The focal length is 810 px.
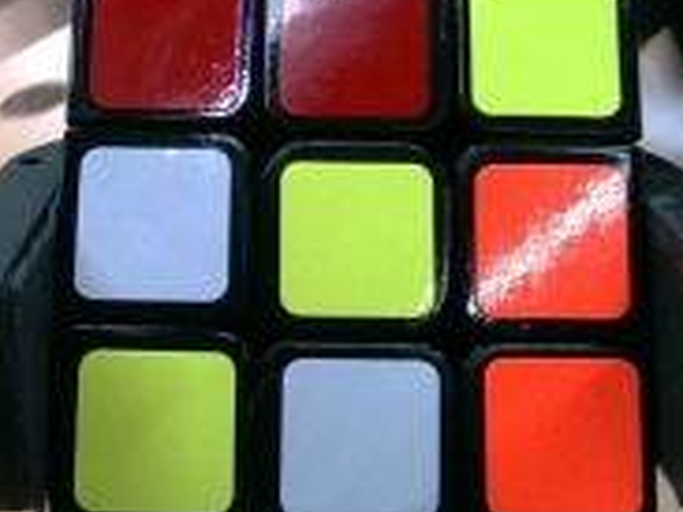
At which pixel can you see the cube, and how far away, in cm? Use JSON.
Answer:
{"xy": [360, 244], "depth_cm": 8.4}

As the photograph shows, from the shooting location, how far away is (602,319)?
8.7 cm

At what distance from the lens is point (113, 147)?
8.3cm

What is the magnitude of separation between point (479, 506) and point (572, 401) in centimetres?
1.4

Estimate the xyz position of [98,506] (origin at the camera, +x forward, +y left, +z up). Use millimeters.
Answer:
(82, 25, -25)

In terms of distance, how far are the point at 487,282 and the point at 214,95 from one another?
0.034m

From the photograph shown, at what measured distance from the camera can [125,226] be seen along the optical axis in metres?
0.082

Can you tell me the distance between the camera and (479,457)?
0.085 m

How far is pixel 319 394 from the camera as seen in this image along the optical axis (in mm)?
83

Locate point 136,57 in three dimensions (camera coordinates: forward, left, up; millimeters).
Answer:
(83, 22, 21)

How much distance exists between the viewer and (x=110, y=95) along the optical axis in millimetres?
83

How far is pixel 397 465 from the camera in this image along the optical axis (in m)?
0.084

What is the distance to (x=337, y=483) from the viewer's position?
0.273ft

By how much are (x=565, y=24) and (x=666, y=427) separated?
4.2 centimetres

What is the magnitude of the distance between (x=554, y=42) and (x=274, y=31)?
0.030 m
